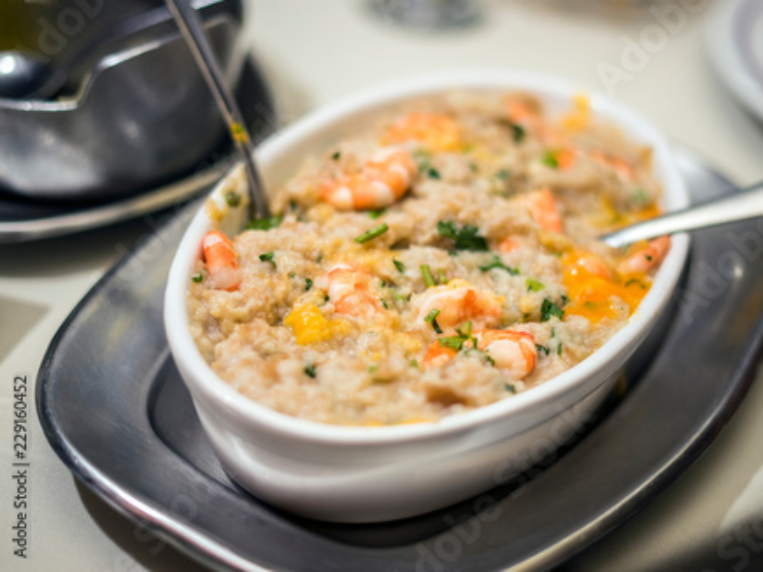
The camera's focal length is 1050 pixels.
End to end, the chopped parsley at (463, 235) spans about 20mm.
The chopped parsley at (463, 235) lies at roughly 399mm from the camera.
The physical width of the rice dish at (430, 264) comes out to 110mm.
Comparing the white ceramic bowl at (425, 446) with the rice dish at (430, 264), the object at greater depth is the rice dish.
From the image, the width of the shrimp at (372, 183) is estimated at 18mm.
